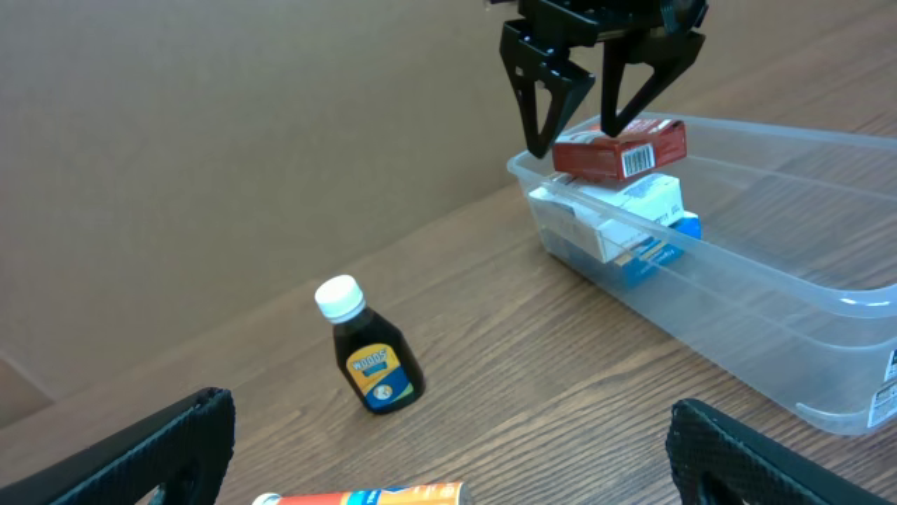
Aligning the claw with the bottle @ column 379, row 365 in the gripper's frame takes 5 centimetres left and 14 centimetres down.
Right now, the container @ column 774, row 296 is 19 centimetres from the gripper tips.
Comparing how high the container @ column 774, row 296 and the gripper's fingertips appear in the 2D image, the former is higher.
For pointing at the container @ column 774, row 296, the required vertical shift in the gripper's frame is down.
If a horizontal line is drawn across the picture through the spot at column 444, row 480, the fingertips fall above it.
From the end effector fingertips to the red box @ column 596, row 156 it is 30 centimetres.
